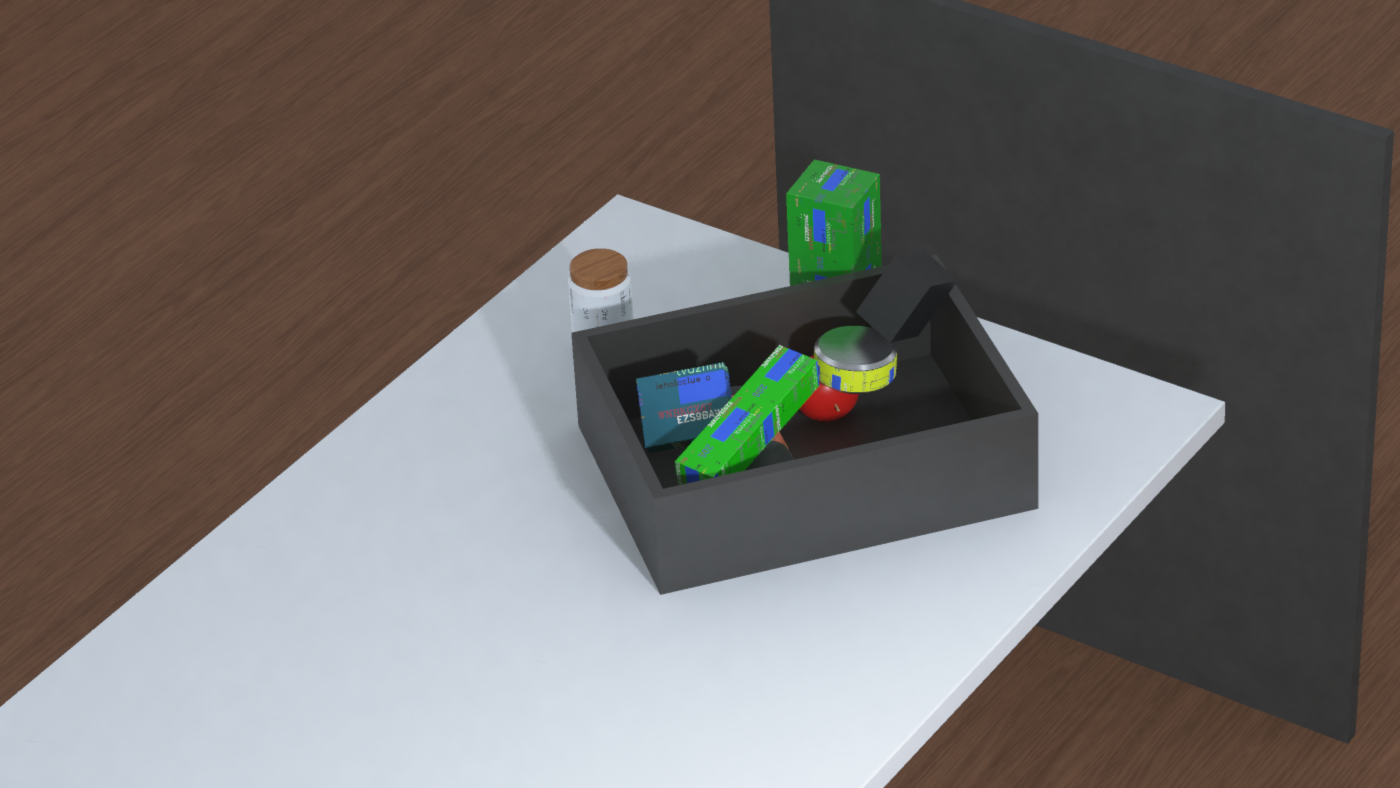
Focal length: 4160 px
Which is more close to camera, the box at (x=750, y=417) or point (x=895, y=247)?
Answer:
the box at (x=750, y=417)
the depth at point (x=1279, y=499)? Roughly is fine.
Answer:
Close to 16 ft.
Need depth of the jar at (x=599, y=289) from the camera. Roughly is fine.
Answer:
I'd say 14 ft.
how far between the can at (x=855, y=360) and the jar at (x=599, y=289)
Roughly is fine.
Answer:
Around 1 ft, point to point.
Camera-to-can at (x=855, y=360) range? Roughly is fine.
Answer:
Looks like 14 ft.
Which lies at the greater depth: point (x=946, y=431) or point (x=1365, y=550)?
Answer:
point (x=1365, y=550)
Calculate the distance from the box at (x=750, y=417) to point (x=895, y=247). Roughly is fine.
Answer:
I get 3 ft.
